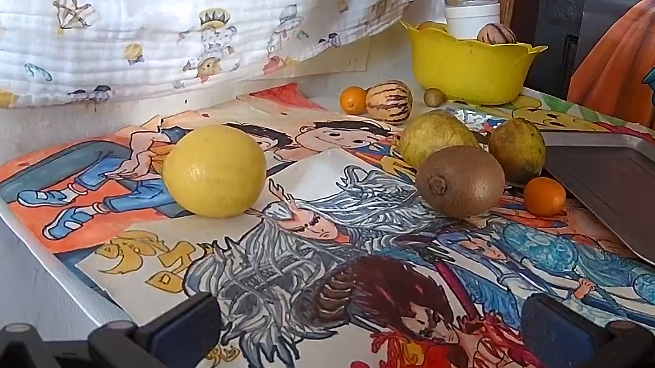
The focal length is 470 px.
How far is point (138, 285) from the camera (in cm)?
17.9
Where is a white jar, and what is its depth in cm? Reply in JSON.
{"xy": [472, 14], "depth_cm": 61.8}
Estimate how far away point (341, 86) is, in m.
0.652
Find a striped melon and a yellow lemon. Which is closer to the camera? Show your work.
Striped melon: pixel (391, 103), depth: about 50.0 cm
Yellow lemon: pixel (213, 171), depth: about 25.7 cm
Compare the depths: 25.7 < 50.0
Closer: yellow lemon
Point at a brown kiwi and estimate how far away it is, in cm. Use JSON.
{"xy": [461, 181], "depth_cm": 30.6}
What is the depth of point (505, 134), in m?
0.401
